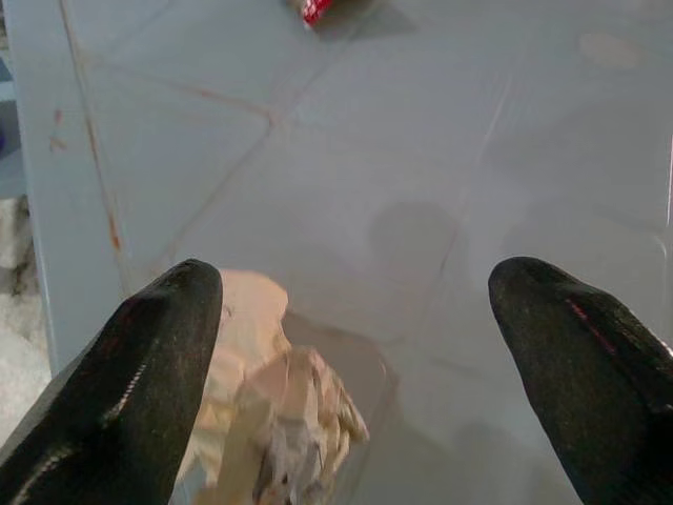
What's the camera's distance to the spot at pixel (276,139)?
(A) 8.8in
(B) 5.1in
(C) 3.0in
(A) 8.8in

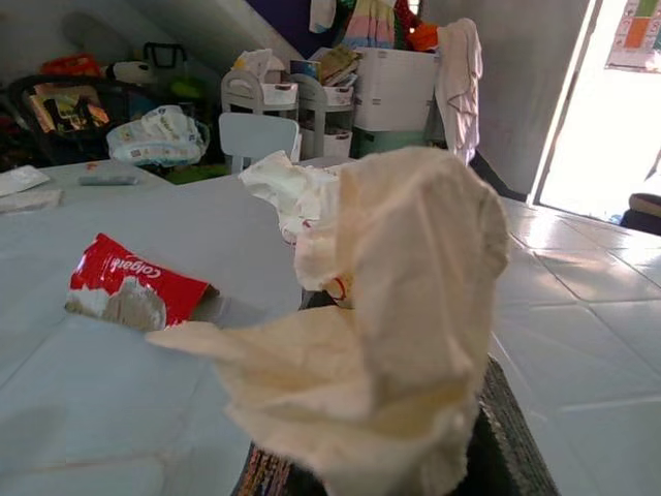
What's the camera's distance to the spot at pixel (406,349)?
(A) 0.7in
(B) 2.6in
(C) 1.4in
(B) 2.6in

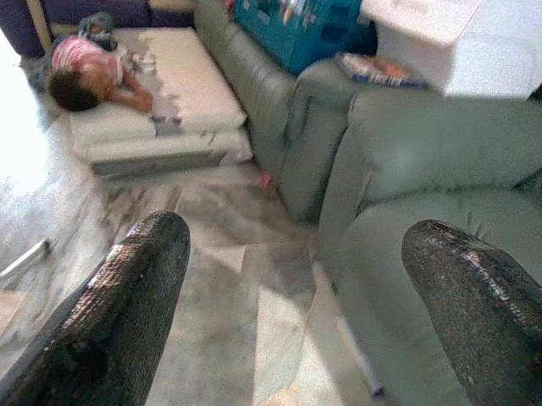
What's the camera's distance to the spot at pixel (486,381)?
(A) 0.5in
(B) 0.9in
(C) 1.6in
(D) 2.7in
(D) 2.7in

